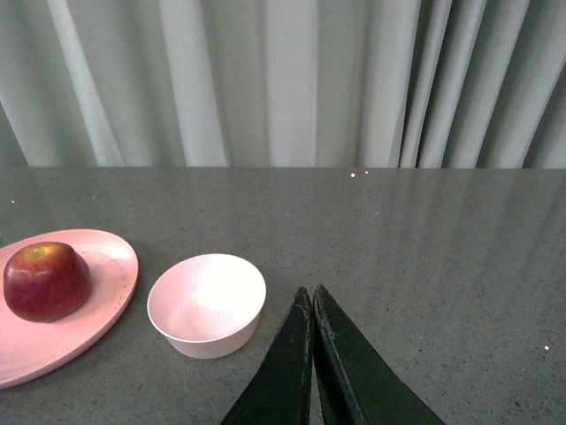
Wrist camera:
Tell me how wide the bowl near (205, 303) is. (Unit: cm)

12.3 cm

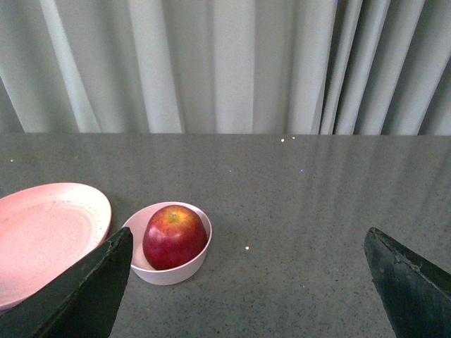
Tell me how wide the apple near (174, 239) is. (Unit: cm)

8.1 cm

